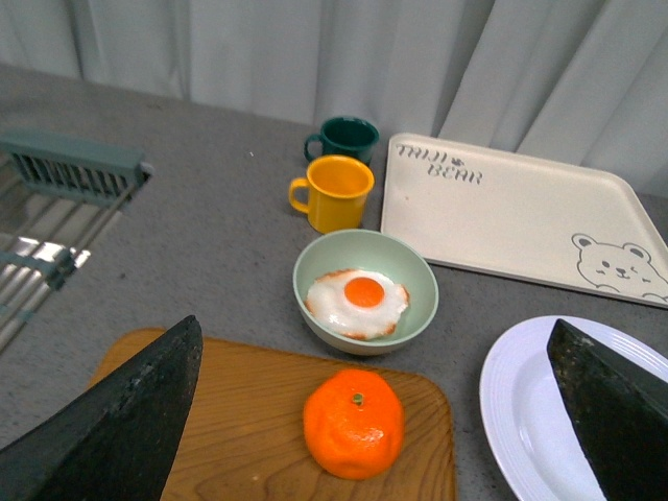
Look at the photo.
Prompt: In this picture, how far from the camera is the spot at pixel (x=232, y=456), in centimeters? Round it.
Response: 31 cm

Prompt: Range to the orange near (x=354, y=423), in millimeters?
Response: 279 mm

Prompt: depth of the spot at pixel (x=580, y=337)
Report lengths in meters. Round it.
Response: 0.09 m

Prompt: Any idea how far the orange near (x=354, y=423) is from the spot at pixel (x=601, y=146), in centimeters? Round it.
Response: 59 cm

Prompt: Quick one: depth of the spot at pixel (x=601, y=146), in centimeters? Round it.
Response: 62 cm

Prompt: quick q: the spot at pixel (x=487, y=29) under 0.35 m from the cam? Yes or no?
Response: no

